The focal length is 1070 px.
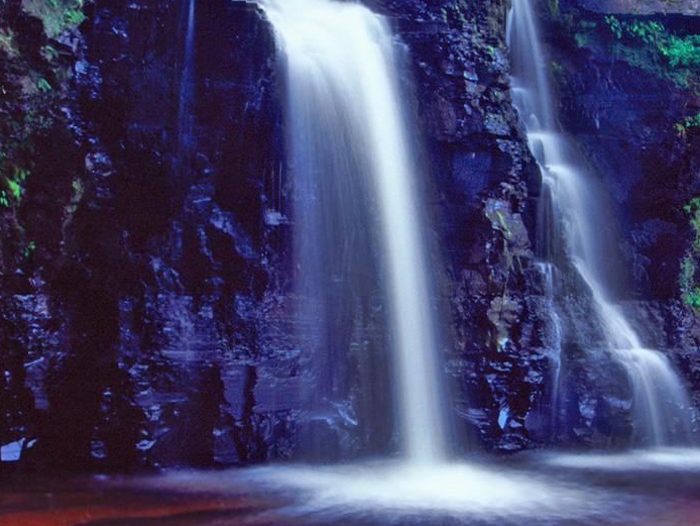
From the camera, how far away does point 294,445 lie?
8.60 meters

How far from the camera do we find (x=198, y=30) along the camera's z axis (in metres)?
8.70

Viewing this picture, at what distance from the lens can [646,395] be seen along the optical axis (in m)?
9.45

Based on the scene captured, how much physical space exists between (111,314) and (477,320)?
2934mm

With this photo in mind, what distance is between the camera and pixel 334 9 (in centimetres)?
972

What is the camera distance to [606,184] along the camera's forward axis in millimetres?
10612

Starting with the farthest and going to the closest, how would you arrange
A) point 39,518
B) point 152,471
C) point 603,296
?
point 603,296 → point 152,471 → point 39,518

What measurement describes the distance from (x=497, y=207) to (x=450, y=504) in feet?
9.42

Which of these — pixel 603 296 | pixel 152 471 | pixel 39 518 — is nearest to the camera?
pixel 39 518

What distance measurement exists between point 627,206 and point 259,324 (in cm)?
412

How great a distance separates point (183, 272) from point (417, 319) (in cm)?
193

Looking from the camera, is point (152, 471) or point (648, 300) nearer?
point (152, 471)

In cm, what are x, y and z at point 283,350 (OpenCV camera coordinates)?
(-52, 70, 869)

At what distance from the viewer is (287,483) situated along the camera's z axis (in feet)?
25.8

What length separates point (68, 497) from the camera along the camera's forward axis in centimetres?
745

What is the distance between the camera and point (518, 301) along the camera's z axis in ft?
29.9

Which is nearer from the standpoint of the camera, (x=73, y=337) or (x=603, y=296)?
(x=73, y=337)

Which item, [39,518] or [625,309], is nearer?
[39,518]

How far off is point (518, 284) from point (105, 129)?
11.9 ft

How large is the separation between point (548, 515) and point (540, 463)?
5.36 feet

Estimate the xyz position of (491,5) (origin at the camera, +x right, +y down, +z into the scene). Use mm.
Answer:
(1318, -2402, 9842)

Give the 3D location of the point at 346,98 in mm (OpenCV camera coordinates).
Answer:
(-28, -1377, 8970)

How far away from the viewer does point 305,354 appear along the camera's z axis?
28.7 ft
